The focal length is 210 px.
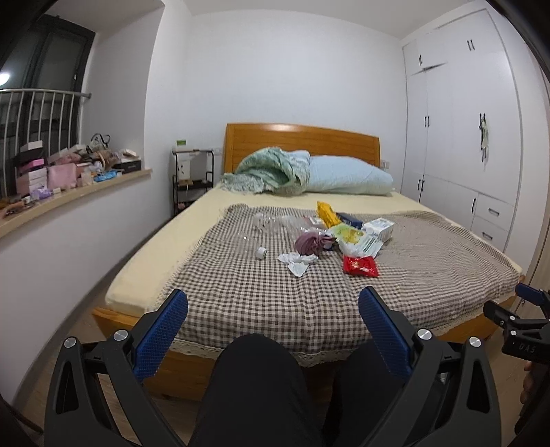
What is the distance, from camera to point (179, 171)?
1746mm

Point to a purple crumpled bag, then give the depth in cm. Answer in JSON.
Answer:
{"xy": [311, 242], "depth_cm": 55.3}

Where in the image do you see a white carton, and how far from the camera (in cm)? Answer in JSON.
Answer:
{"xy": [378, 229], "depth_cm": 64.4}

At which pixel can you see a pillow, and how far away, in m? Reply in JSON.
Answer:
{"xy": [347, 175], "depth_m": 1.525}

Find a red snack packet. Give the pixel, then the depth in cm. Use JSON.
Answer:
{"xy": [360, 266], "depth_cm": 49.9}

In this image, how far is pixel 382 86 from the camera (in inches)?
71.98

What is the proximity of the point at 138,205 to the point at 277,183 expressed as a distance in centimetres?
105.7

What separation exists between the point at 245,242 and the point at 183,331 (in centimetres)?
35.6

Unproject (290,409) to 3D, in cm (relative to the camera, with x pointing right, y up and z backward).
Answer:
(2.2, -21.3, -18.8)

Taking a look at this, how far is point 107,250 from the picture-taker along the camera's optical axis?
1011 millimetres

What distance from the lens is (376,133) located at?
2047 mm

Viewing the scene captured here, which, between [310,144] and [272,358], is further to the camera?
[310,144]

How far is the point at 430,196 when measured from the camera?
173.5 cm

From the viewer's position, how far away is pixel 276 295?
0.42 m

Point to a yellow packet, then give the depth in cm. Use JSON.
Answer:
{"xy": [327, 213], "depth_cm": 71.4}

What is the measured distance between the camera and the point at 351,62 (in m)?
1.73

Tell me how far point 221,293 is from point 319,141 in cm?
200.4

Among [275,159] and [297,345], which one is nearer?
[297,345]

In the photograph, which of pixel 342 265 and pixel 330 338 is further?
pixel 342 265

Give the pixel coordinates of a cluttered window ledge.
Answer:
(69, 179)

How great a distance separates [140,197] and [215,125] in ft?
3.53

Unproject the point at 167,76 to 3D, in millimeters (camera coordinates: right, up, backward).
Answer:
(-971, 1440, -1392)

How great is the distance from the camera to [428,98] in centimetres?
148.5
